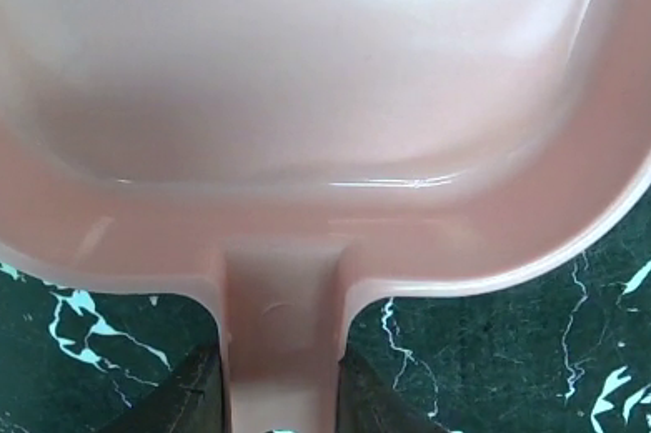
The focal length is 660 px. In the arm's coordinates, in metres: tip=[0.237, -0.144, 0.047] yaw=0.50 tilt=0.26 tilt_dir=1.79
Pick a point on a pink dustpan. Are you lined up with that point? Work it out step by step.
Pink dustpan: pixel (288, 102)
Going straight down, the gripper lands at: (280, 361)
Error right in the image: about 0.003 m
Error up in the image: about 0.053 m
Image right, in the arm's axes = (cos(yaw), sin(yaw)) = (cos(0.50), sin(0.50)) = (0.878, 0.479)
Image up, in the arm's axes = (-sin(yaw), cos(yaw)) = (-0.479, 0.878)
Move = error right * image right + error up * image up = 0.003 * (0.878, 0.479) + 0.053 * (-0.479, 0.878) = (-0.023, 0.048) m
Goal = tip + move = (0.237, -0.144) + (-0.023, 0.048) = (0.214, -0.096) m
Length of the move = sqrt((-0.023)^2 + 0.048^2) = 0.053 m
Lined up (within 0.02 m)? 0.053 >= 0.02, so no
